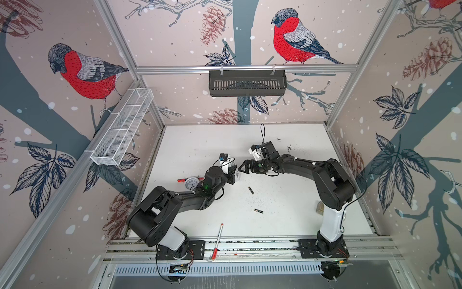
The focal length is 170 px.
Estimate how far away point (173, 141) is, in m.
1.165
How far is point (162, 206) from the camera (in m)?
0.508
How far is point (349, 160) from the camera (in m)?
1.056
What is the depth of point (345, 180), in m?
0.534
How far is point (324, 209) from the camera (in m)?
0.588
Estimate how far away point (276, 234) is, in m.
0.787
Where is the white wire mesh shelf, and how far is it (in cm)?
(128, 119), 84.4 cm
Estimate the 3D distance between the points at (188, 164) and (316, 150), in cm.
79.7
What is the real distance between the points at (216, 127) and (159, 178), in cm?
51.2
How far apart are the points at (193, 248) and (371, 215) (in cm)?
87.8
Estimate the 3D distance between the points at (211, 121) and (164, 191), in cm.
82.7
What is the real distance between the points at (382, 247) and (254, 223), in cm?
55.7
